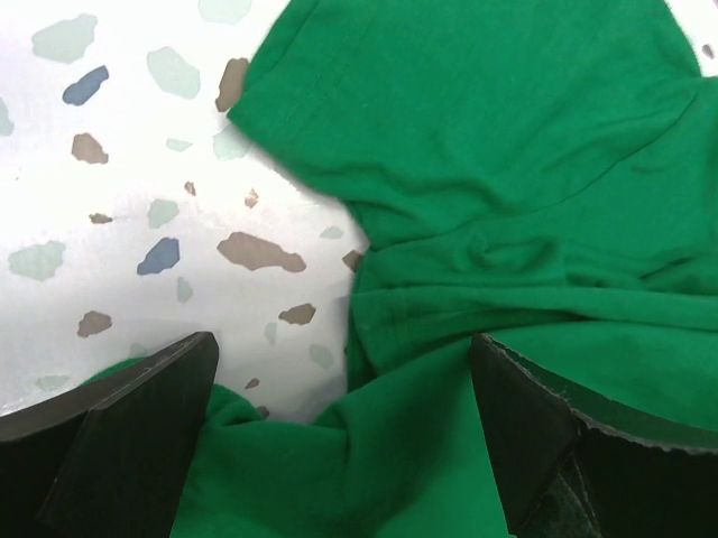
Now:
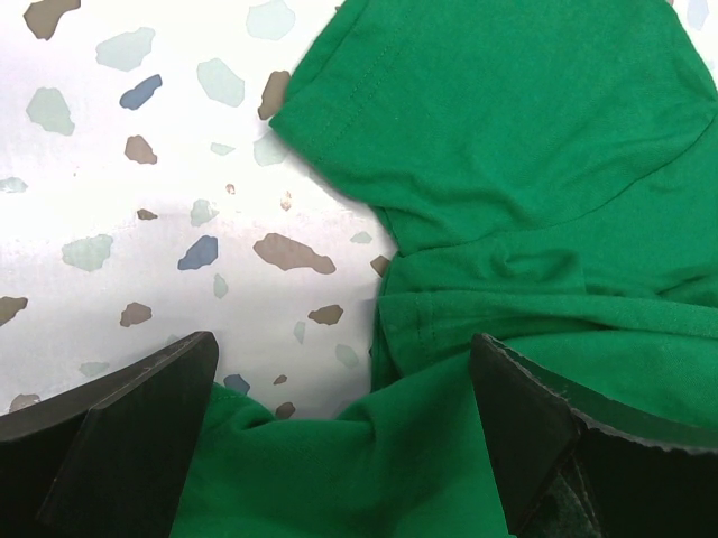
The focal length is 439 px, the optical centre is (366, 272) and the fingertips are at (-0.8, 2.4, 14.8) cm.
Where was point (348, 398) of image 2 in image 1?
[324, 399]
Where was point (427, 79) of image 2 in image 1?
[397, 62]
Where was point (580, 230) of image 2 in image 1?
[560, 215]
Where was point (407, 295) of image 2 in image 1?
[380, 292]
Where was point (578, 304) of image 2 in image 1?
[558, 296]
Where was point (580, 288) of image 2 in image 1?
[560, 279]
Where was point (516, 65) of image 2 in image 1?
[491, 45]
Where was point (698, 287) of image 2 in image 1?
[683, 270]
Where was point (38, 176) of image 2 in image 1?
out of view
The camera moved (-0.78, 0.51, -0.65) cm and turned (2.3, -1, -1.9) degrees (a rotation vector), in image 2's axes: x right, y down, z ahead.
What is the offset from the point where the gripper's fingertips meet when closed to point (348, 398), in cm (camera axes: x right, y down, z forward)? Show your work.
Match in image 1: (324, 399)
Lens distortion: small
Without the rotation = (324, 399) rotated by (-2.3, 1, 1.9) degrees = (327, 417)
Disparity in x = 327 − 348 = -21 px
Pixels from centre = 327 − 366 = -39 px
Depth = (focal length × move right − pixels from centre × move ahead) ÷ disparity = (439 × (-0.78) − (-39) × (-0.65)) ÷ (-21) = (-342.42 − 25.35) ÷ (-21) = -367.77 ÷ (-21) = 17.5 cm
Right of the camera = (x − centre x) × depth ÷ focal length = (348 − 366) × 17.5 ÷ 439 = -0.7 cm
Down from the camera = (y − centre y) × depth ÷ focal length = (398 − 272) × 17.5 ÷ 439 = 5.0 cm
From the fingertips = (right, down, depth) − fingertips = (-0.7, 5.0, 17.5) − (-0.8, 2.4, 14.8) = (0.1, 2.6, 2.7) cm
Would the fingertips close on that exact spot? no
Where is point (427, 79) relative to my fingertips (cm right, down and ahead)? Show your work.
Match in image 1: (397, 62)
Lens distortion: small, but there's too little parallax to triangulate reliably
Depth by eye ≈ 17.7 cm
Right of the camera = (x − centre x) × depth ÷ focal length = (427 − 366) × 17.7 ÷ 439 = 2.5 cm
Down from the camera = (y − centre y) × depth ÷ focal length = (79 − 272) × 17.7 ÷ 439 = -7.8 cm
From the fingertips = (right, down, depth) − fingertips = (2.5, -7.8, 17.7) − (-0.8, 2.4, 14.8) = (3.3, -10.2, 2.9) cm
Would the fingertips close on that exact spot? no
